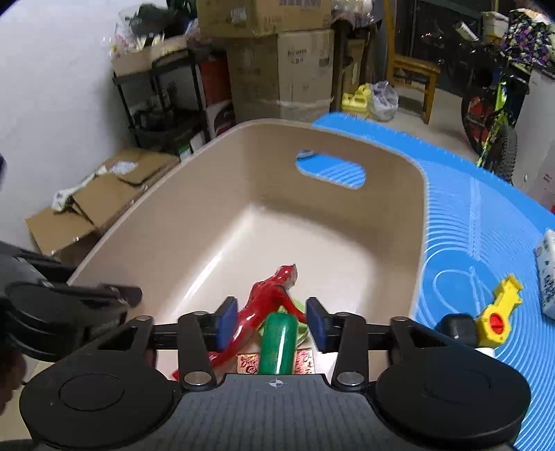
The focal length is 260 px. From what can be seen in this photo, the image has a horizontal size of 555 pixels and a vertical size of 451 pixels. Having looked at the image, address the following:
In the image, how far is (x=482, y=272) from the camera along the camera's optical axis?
259 mm

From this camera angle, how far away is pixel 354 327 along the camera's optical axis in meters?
0.086

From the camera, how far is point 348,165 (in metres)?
0.399

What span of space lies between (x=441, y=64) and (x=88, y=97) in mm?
3133

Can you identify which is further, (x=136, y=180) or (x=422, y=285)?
(x=136, y=180)

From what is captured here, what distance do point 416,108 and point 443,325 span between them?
211.7 cm

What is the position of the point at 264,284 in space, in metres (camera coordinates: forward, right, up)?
(0.211, -0.010, -0.032)

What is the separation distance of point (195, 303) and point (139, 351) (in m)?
0.195

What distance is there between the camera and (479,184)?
0.371 m

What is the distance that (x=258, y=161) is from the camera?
0.291 metres

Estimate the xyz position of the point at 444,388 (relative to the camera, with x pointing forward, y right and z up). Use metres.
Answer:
(0.046, 0.041, -0.035)

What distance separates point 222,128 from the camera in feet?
3.334

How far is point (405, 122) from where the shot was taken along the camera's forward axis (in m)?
1.481

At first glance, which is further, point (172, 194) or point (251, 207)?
point (251, 207)

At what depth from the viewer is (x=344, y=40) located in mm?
863

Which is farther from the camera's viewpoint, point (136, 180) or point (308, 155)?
point (136, 180)

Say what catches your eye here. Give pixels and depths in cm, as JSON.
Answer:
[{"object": "green cylinder", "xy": [277, 343], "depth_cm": 16.9}]

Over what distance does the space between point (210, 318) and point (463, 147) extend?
187.7 cm
